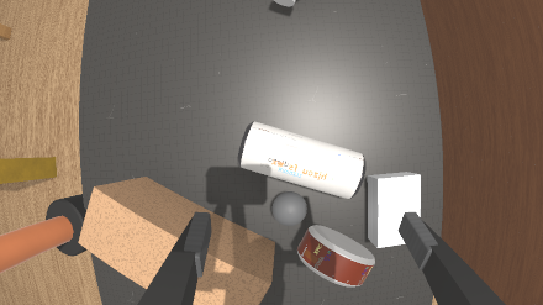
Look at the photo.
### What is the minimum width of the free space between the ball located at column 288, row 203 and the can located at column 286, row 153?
1 cm.

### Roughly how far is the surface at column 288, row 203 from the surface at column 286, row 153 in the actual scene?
6 cm.

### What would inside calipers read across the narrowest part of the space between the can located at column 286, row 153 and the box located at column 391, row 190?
2 cm.

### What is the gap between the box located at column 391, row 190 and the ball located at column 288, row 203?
8 cm.

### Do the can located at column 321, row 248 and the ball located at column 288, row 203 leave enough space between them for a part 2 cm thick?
Nope.

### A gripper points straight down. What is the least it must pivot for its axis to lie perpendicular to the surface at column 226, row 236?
90 deg.

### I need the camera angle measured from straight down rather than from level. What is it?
2 deg.

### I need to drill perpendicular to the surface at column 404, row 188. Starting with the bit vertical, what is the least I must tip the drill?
0 deg.

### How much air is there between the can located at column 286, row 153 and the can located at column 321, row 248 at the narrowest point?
4 cm.

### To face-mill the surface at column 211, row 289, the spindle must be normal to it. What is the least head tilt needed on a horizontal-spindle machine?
90 deg.

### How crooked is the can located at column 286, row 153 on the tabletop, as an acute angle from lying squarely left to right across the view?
17 deg.

